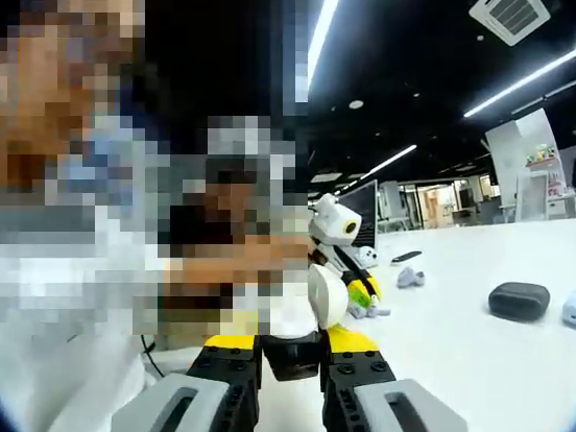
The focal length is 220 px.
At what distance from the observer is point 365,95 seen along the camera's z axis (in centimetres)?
265.5

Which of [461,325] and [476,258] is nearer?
[461,325]

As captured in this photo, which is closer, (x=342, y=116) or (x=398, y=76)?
(x=398, y=76)

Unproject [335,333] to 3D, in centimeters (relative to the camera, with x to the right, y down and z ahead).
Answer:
(2.1, 5.1, 8.5)

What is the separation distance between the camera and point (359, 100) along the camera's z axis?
2.766m

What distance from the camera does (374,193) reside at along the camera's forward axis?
68.7 cm

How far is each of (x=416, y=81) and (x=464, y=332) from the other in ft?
10.756

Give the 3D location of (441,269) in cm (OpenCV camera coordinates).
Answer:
(34.4, 11.8, 39.5)

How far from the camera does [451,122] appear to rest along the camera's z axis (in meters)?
3.061

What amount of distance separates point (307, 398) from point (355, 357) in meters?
0.119

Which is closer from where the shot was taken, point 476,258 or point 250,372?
point 250,372

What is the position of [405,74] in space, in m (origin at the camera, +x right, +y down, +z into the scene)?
(1.498, -1.863, 2.127)

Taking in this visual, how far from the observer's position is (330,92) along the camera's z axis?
2605 mm

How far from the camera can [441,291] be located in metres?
0.283

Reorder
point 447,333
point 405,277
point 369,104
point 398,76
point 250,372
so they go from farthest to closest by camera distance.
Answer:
point 369,104 → point 398,76 → point 405,277 → point 447,333 → point 250,372

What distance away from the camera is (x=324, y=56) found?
1965mm

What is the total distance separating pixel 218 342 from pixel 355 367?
0.179 ft

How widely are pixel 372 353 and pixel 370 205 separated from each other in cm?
68.3

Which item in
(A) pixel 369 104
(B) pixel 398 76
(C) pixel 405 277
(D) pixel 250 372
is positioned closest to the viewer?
(D) pixel 250 372

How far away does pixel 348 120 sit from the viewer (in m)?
3.275

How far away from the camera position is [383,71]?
213.8 centimetres

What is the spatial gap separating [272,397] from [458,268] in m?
0.441

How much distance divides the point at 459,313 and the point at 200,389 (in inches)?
11.60
